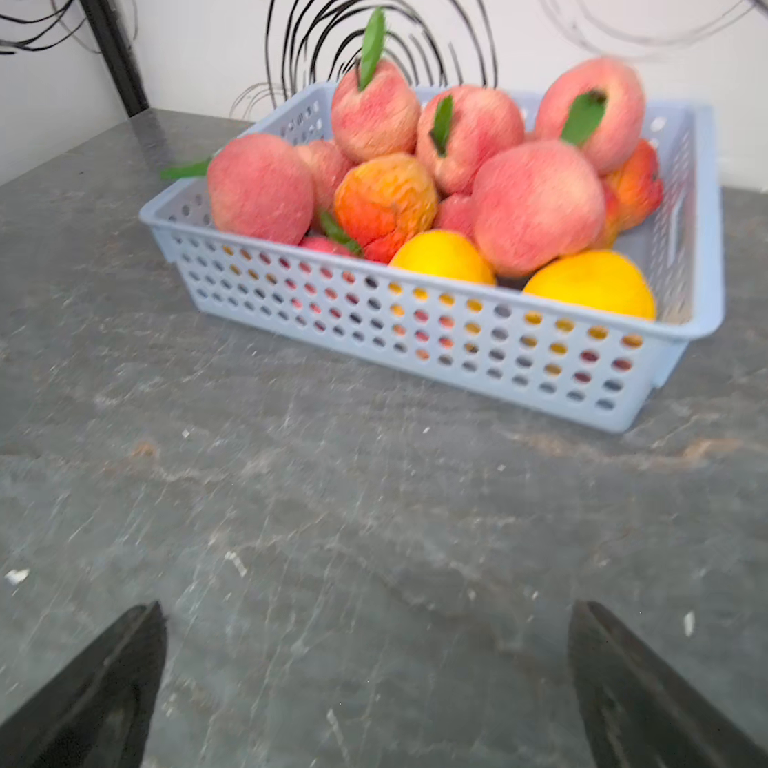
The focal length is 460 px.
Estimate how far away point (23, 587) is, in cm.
23.7
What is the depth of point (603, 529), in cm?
22.7
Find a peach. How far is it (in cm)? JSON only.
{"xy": [538, 198], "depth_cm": 24.4}
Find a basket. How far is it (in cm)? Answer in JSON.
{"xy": [561, 359], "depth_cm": 23.7}
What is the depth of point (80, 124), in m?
0.708
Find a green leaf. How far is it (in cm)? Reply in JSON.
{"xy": [589, 107], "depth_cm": 28.3}
